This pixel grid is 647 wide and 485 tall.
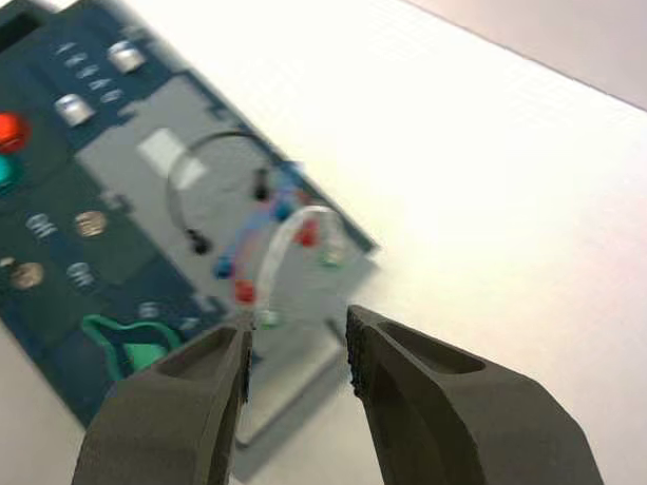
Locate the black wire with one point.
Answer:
(198, 243)

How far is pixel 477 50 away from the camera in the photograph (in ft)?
1.15

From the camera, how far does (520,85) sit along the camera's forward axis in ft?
1.15

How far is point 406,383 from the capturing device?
97mm

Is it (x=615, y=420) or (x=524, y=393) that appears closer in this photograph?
(x=524, y=393)

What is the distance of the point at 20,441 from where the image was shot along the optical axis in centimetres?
25.3

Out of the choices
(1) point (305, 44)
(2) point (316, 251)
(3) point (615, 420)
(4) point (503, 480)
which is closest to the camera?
(4) point (503, 480)

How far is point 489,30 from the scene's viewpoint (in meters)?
0.37

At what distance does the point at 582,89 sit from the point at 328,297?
255 mm

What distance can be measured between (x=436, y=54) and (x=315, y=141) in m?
0.12

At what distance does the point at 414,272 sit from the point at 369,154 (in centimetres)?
8.8

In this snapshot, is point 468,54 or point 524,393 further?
point 468,54

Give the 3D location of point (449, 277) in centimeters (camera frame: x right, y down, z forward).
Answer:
(8.2, 2.3, 30.9)

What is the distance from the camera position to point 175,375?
0.284 ft

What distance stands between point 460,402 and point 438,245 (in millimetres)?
241

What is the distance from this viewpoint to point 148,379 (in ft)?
0.27

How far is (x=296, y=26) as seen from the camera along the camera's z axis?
0.34 meters

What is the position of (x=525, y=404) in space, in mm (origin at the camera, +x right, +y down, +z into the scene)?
(34, 27, 79)
